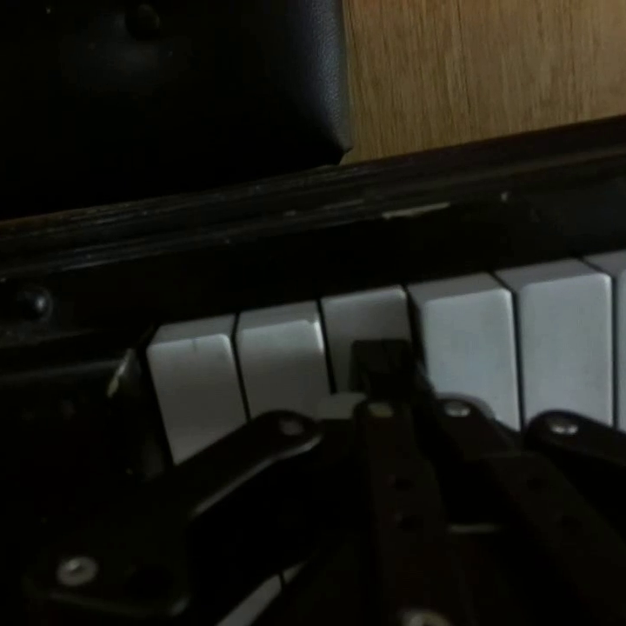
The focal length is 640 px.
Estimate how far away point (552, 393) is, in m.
0.16
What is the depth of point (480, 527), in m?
0.10
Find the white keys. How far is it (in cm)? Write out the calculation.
Position in the image: (570, 349)
Edges: (519, 343), (612, 341)
Apparent span = √((612 - 519)² + (343 - 341)²) = 93 px
Actual span ≈ 2.3 cm
Distance = focal length · actual span / apparent span = 640 · 2.3 / 93 = 15.8 cm
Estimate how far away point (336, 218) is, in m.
0.17
